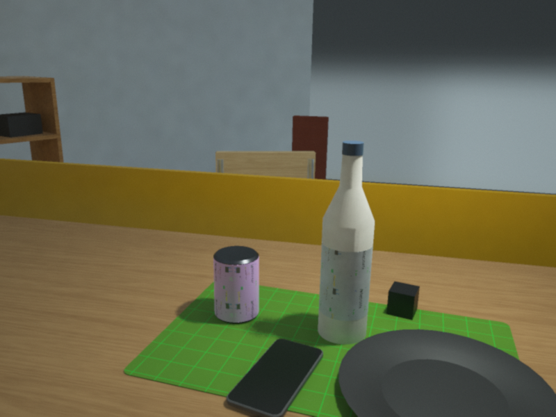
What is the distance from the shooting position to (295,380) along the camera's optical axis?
63.4 cm

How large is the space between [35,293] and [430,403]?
0.69 metres

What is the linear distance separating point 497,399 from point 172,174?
0.97 meters

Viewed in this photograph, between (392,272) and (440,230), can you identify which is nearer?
(392,272)

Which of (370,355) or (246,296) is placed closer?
(370,355)

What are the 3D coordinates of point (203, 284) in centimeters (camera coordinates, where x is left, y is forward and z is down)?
(14.2, 92.6, 14.6)

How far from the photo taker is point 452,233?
1.20 metres

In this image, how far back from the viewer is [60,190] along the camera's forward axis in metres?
1.42

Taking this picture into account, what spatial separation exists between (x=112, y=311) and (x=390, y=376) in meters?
0.47

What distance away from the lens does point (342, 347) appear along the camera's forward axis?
28.56 inches

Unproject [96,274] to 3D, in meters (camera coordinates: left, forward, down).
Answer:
(0.362, 0.964, 0.131)

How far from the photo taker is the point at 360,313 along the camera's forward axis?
2.377 ft

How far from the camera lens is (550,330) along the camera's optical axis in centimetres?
78.4

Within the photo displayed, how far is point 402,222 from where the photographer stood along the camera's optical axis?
1221 millimetres

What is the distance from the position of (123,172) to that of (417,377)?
1.00m

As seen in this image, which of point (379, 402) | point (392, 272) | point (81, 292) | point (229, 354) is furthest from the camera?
point (392, 272)

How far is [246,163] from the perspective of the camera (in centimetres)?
202.8
